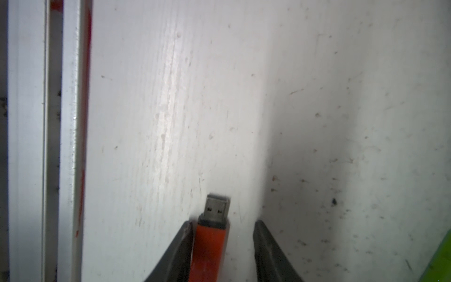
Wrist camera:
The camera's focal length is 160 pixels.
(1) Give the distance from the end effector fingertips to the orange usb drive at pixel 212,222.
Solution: Looks like 0.011m.
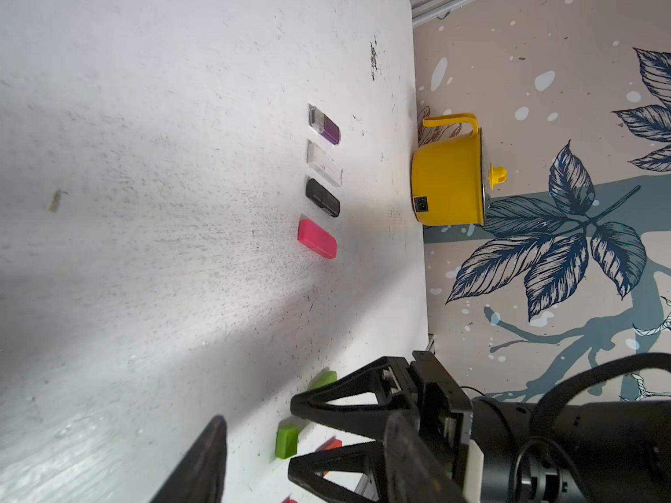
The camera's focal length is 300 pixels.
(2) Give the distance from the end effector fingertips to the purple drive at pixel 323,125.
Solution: Looks like 0.244m.
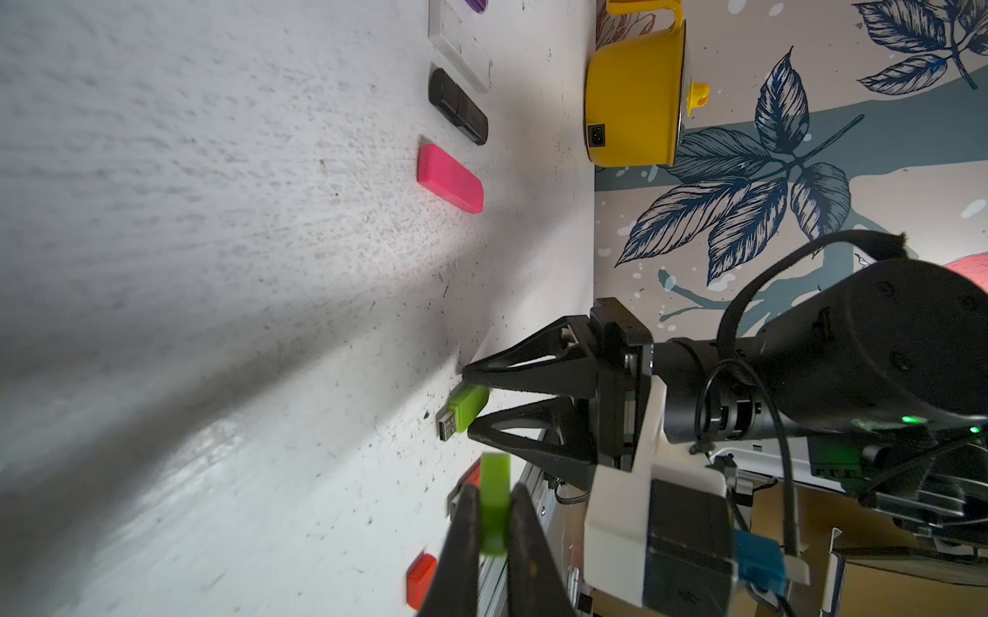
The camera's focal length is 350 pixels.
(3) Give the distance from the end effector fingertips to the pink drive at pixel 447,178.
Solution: Looks like 0.137m.
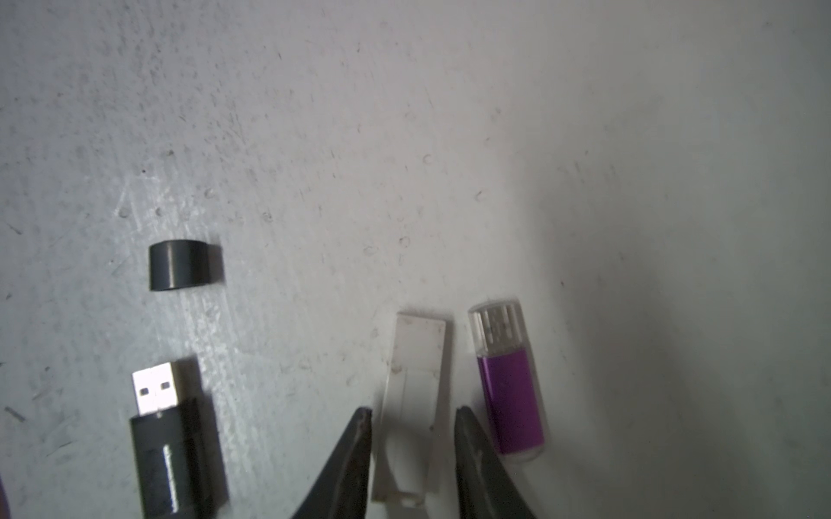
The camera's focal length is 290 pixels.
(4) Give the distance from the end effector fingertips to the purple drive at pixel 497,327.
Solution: Looks like 0.041m.
